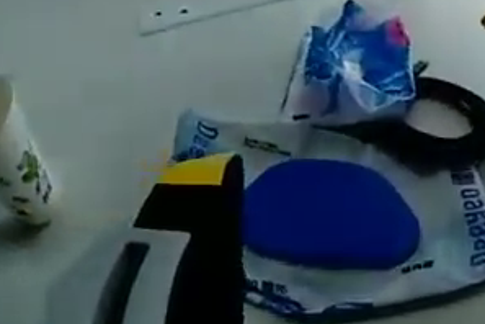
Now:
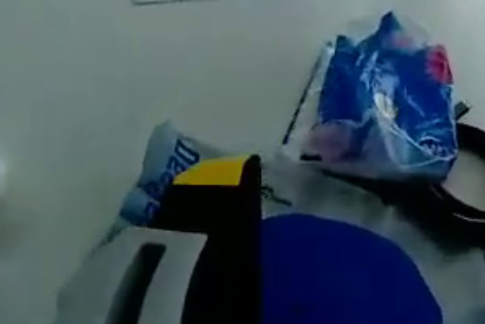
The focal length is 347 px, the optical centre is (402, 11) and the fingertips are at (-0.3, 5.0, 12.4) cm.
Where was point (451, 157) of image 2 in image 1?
[410, 98]
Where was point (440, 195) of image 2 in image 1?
[407, 130]
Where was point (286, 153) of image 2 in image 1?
[283, 118]
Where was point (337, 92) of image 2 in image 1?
[316, 67]
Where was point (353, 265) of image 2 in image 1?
[342, 190]
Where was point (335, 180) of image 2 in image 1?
[323, 131]
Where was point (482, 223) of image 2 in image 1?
[447, 148]
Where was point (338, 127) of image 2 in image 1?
[318, 91]
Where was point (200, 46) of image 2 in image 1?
[202, 56]
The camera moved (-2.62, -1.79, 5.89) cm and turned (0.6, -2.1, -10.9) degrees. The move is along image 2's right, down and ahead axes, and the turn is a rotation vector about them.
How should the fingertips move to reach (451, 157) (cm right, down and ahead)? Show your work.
Match in image 1: (410, 98)
Lens distortion: too large to triangulate
Estimated depth ≈ 18.5 cm
Right of the camera ≈ 2.8 cm
Down from the camera ≈ 8.4 cm
From the fingertips = (right, down, depth) - fingertips = (2.8, 8.4, 18.5) - (-0.3, 5.0, 12.4) = (3.1, 3.4, 6.1) cm
Between the fingers? no
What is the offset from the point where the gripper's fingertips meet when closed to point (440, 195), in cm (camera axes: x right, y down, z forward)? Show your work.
Match in image 1: (407, 130)
Lens distortion: too large to triangulate
Estimated depth ≈ 17.8 cm
Right of the camera ≈ 2.1 cm
Down from the camera ≈ 10.5 cm
From the fingertips = (right, down, depth) - fingertips = (2.1, 10.5, 17.8) - (-0.3, 5.0, 12.4) = (2.4, 5.5, 5.4) cm
Between the fingers? no
